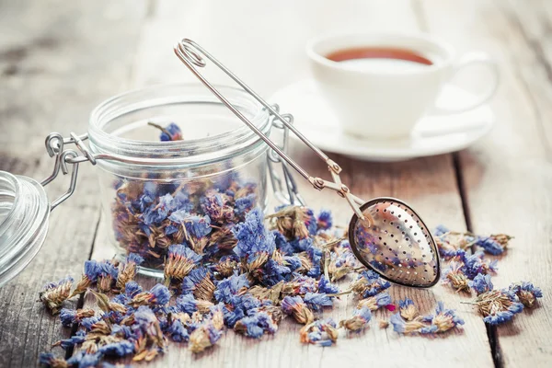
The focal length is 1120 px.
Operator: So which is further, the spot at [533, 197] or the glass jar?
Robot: spot at [533, 197]
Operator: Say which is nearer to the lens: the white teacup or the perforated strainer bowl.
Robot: perforated strainer bowl
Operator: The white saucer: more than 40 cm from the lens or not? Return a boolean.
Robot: True
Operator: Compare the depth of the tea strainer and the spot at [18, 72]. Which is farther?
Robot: spot at [18, 72]
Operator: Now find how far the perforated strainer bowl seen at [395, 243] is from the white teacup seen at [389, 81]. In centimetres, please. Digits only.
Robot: 13.6
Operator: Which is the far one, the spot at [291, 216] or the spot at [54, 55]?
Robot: spot at [54, 55]
